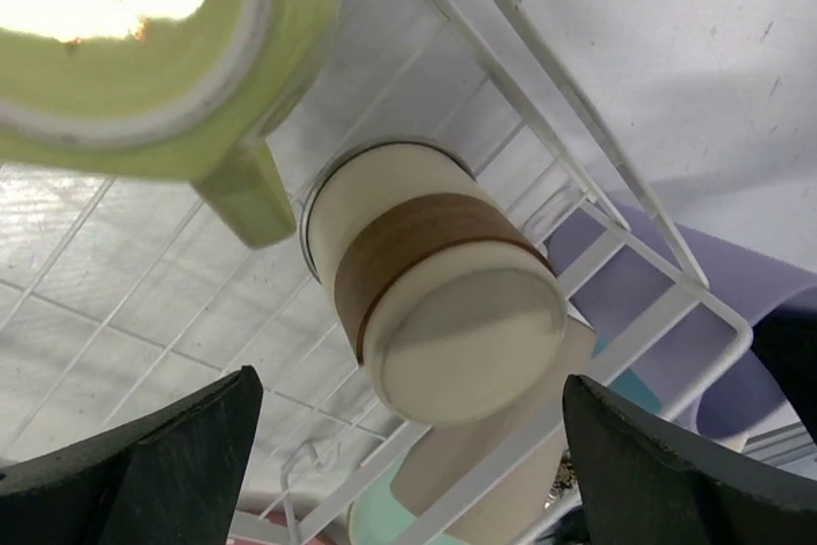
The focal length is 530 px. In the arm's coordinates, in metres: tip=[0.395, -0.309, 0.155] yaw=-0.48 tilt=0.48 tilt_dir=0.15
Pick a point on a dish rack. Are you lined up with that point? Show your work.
Dish rack: pixel (480, 111)
Going straight down, the gripper lands at: (402, 368)
Offset right in the image ≈ 0.086 m
Offset up in the image ≈ 0.037 m
Image right, in the arm's axes = (cos(yaw), sin(yaw)) = (cos(-0.48), sin(-0.48)) = (0.887, -0.462)
Image up, in the arm's axes = (-sin(yaw), cos(yaw)) = (0.462, 0.887)
Move = offset right · image right + offset up · image up = 0.086 · (0.887, -0.462) + 0.037 · (0.462, 0.887) = (0.093, -0.007) m
Target = tip + move = (0.395, -0.309) + (0.093, -0.007) = (0.488, -0.316) m
Distance to move = √(0.093² + (-0.007)²) = 0.093 m
Lined up (within 0.02 m)? 0.093 ≥ 0.02, so no
